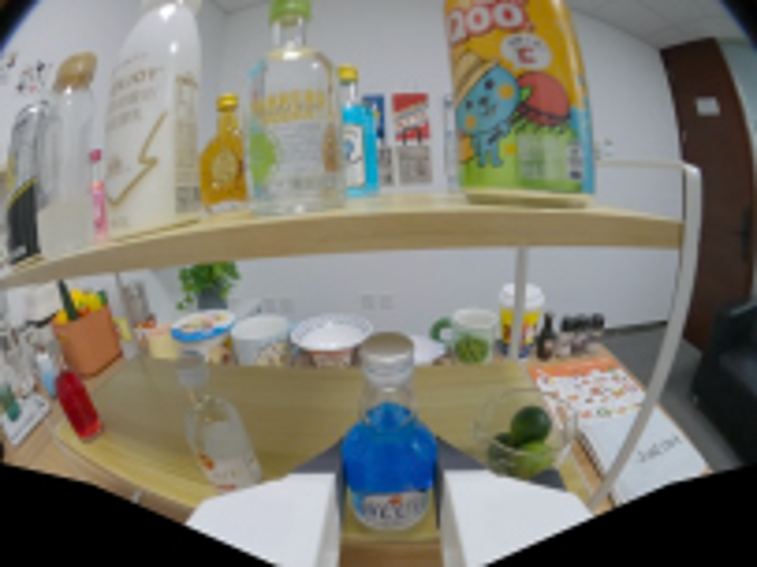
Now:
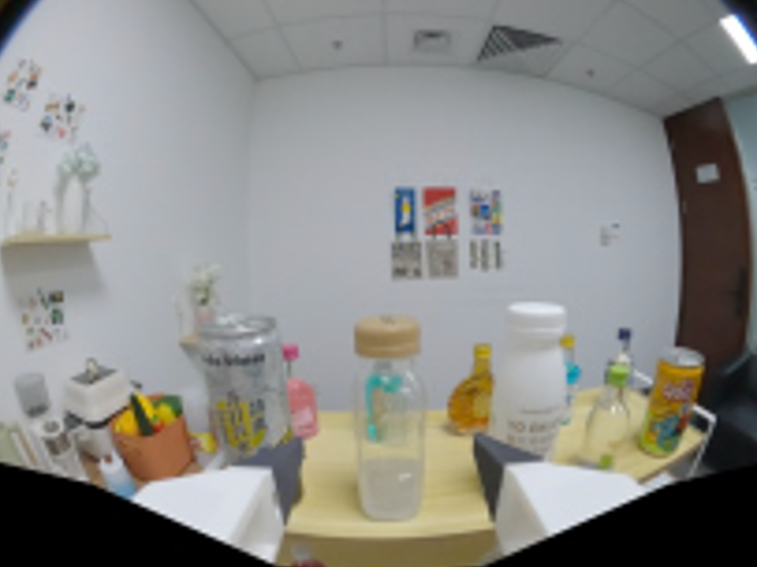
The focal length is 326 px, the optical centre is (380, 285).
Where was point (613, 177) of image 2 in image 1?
[603, 93]
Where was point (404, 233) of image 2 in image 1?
[373, 139]
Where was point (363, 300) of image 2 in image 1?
hidden
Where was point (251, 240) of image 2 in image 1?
hidden
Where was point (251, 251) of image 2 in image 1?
hidden
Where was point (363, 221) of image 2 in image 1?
hidden
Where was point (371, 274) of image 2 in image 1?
hidden
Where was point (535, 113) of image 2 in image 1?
hidden
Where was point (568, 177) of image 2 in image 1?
hidden
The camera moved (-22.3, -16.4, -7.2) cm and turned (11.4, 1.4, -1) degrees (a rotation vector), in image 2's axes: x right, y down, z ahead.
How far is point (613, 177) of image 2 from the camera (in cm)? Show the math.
In image 1: (603, 93)
Lens distortion: too large to triangulate
Estimated depth ≈ 190.5 cm
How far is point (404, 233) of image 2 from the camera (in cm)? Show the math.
In image 1: (373, 139)
Lens distortion: too large to triangulate
Estimated depth ≈ 198.8 cm
